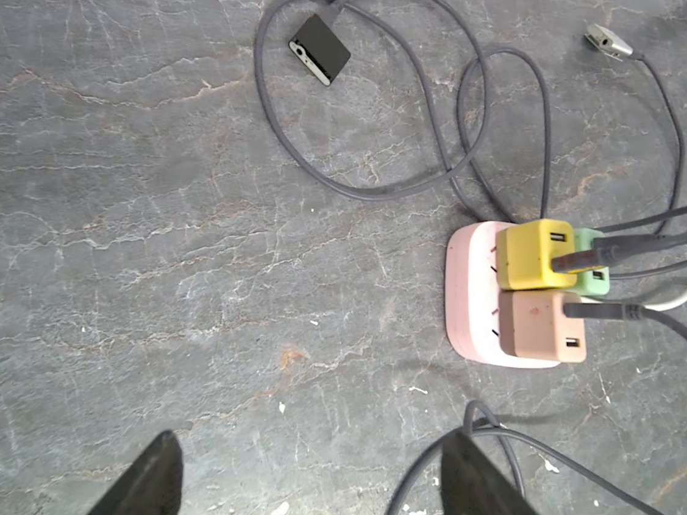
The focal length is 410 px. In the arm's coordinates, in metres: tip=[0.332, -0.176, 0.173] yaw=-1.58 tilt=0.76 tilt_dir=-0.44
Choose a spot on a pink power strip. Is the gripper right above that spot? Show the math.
Pink power strip: pixel (470, 271)
Where the gripper would land: (212, 359)
Error right in the picture ≈ 0.175 m
Error up in the picture ≈ 0.050 m
Picture right, in the arm's axes = (cos(yaw), sin(yaw)) = (cos(-1.58), sin(-1.58)) = (-0.009, -1.000)
Picture up, in the arm's axes = (-sin(yaw), cos(yaw)) = (1.000, -0.009)
Move = error right * picture right + error up * picture up = 0.175 * (-0.009, -1.000) + 0.050 * (1.000, -0.009) = (0.048, -0.175) m
Target = tip + move = (0.332, -0.176) + (0.048, -0.175) = (0.380, -0.351) m
Distance to move = sqrt(0.048^2 + (-0.175)^2) = 0.181 m
Lined up (within 0.02 m)? 0.181 >= 0.02, so no
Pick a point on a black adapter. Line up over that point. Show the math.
Black adapter: pixel (315, 45)
Where the gripper would land: (212, 359)
Error right in the picture ≈ 0.062 m
Error up in the picture ≈ 0.200 m
Picture right, in the arm's axes = (cos(yaw), sin(yaw)) = (cos(-1.58), sin(-1.58)) = (-0.009, -1.000)
Picture up, in the arm's axes = (-sin(yaw), cos(yaw)) = (1.000, -0.009)
Move = error right * picture right + error up * picture up = 0.062 * (-0.009, -1.000) + 0.200 * (1.000, -0.009) = (0.199, -0.064) m
Target = tip + move = (0.332, -0.176) + (0.199, -0.064) = (0.531, -0.240) m
Distance to move = sqrt(0.199^2 + (-0.064)^2) = 0.209 m
Lined up before moving (within 0.02 m)? 0.209 >= 0.02, so no
